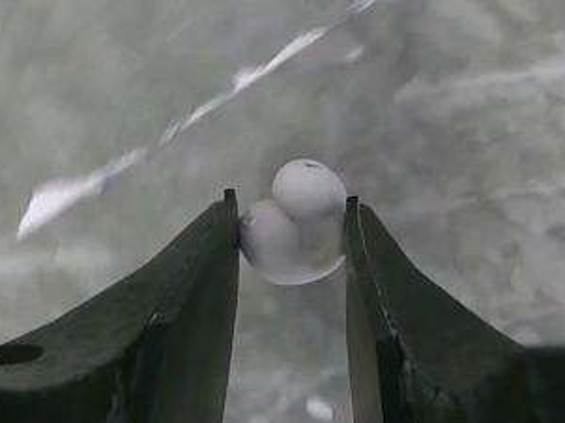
Work out how far the point at column 216, row 49 is from the camera's viewpoint. Report lengths in millimetres.
Answer: The camera sees the point at column 216, row 49 at a depth of 158 millimetres.
Work out how far the point at column 178, row 42 is from the camera's viewpoint. Report lengths in millimetres.
Answer: The camera sees the point at column 178, row 42 at a depth of 158 millimetres.
Work out how far the point at column 268, row 19 is from the camera's viewpoint. Report lengths in millimetres.
Answer: The camera sees the point at column 268, row 19 at a depth of 155 millimetres.
Work out how far the point at column 532, row 68 is from the camera's viewpoint. Report lengths in millimetres.
Answer: The camera sees the point at column 532, row 68 at a depth of 159 millimetres.
Work out how far the point at column 412, row 244 is from the camera's viewpoint. Report lengths in millimetres.
Answer: The camera sees the point at column 412, row 244 at a depth of 179 millimetres.
Work out how far the point at column 47, row 169 is from the camera's viewpoint. Report lengths in millimetres.
Answer: The camera sees the point at column 47, row 169 at a depth of 172 millimetres.
